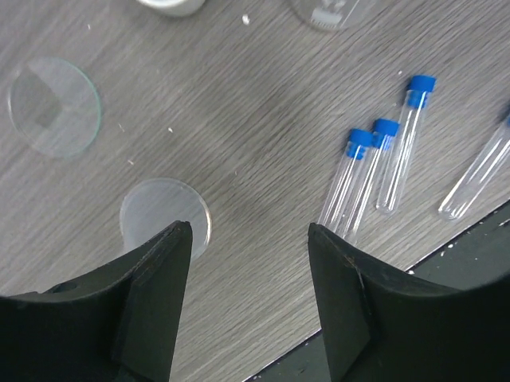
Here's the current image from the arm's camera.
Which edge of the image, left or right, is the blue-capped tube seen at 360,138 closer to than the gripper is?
right

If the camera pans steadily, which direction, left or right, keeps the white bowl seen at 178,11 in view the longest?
left

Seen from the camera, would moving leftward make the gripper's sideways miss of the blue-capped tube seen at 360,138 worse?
yes

